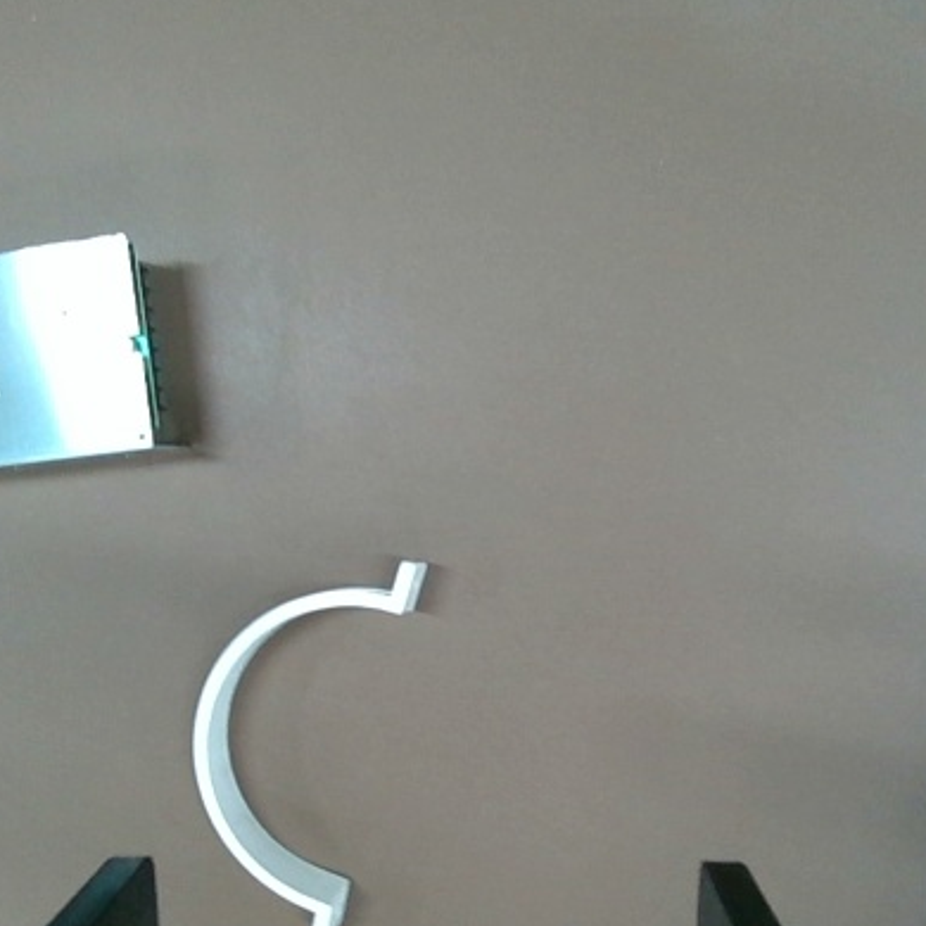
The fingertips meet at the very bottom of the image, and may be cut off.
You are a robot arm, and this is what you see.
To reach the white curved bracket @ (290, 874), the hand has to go left.
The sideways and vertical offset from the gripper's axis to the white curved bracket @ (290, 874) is 3.5 in to the left and 4.8 in down.
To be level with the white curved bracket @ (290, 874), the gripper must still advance 11.6 in.
